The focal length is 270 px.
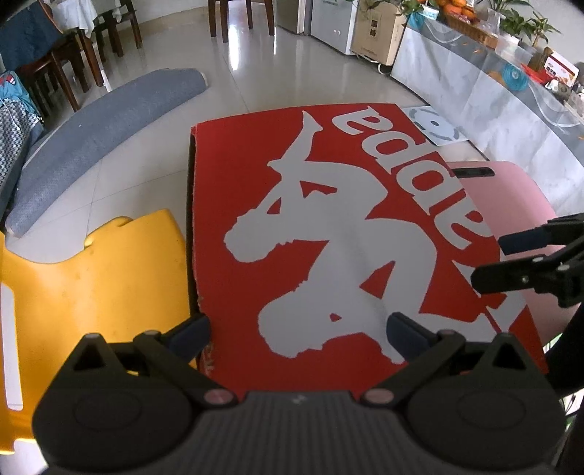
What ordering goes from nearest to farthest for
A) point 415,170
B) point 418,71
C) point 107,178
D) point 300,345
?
point 300,345, point 415,170, point 107,178, point 418,71

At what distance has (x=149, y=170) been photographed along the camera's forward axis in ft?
2.431

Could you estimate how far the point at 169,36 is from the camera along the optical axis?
5.578 feet

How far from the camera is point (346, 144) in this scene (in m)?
0.237

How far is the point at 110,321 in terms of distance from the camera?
25.6cm

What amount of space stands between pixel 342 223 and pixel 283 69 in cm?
130.9

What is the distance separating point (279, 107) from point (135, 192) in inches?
23.83

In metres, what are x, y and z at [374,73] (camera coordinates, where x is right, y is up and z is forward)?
(0.408, 0.946, 1.184)

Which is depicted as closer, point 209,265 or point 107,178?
point 209,265

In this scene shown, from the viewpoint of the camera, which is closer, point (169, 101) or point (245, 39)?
point (169, 101)

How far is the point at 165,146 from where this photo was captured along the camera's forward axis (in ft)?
2.619

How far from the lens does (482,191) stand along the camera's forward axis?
396mm

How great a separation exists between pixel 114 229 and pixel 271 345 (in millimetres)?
299

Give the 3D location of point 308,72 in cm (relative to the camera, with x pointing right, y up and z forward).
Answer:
(4.9, 87.6, 113.1)

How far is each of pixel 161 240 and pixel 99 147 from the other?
78.2cm

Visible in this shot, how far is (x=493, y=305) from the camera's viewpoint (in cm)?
15.8

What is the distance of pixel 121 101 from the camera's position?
830mm

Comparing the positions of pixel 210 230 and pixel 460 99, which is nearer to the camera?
pixel 210 230

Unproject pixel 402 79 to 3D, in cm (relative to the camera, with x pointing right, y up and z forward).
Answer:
(52.3, 86.0, 109.3)

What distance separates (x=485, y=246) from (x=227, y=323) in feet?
0.665

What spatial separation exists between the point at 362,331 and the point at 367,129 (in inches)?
7.94

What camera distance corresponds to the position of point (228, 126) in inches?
9.90

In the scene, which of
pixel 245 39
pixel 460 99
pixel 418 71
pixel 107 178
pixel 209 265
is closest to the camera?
pixel 209 265
